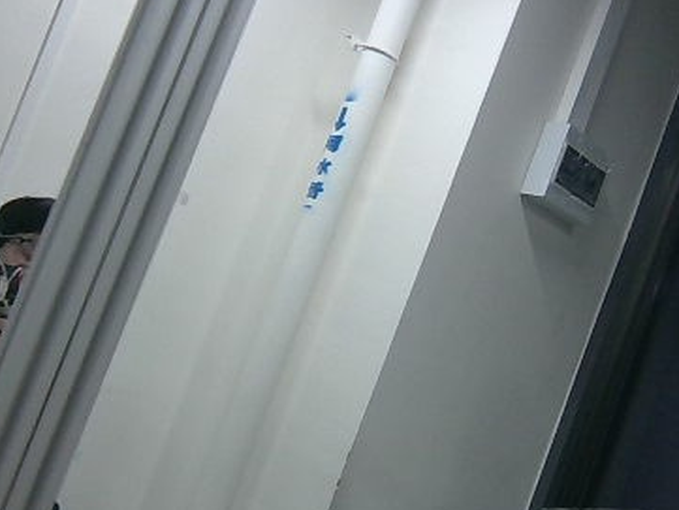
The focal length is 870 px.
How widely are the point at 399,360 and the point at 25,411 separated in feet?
6.755

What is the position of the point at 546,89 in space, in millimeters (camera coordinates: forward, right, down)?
(2683, 630, -503)

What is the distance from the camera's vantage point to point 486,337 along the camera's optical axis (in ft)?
9.063

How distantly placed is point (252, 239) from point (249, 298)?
0.677ft

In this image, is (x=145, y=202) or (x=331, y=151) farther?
(x=331, y=151)

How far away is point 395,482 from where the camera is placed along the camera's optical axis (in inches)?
103.89

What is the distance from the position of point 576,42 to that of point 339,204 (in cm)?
88.4

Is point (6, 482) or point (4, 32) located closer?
point (6, 482)

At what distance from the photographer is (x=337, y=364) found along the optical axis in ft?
8.600

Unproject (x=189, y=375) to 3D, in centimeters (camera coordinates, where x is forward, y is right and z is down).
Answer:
(293.5, -50.6, 40.6)

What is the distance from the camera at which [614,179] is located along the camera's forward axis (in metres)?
3.008

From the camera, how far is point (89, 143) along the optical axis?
1.731ft

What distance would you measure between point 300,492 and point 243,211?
0.942 m

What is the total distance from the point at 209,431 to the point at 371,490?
593 millimetres

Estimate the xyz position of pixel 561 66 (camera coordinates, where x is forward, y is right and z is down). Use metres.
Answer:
(2.703, 0.680, -0.575)

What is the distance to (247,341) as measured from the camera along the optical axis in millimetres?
2843

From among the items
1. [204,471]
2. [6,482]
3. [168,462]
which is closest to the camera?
[6,482]

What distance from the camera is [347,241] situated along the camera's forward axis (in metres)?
2.742

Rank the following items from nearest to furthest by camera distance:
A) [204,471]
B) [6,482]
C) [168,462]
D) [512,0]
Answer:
[6,482] < [512,0] < [204,471] < [168,462]

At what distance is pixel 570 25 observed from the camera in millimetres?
2695

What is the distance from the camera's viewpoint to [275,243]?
291.5 cm

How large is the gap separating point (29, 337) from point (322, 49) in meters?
2.576
